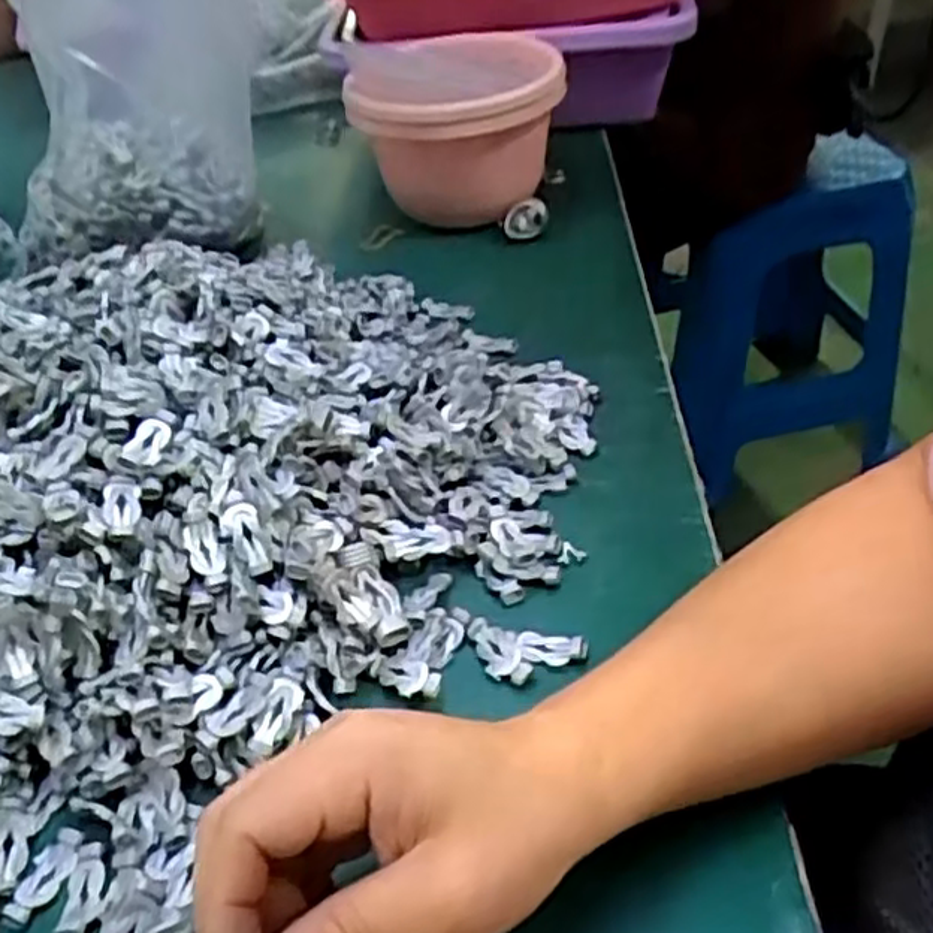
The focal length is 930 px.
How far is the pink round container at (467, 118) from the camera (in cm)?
61.3
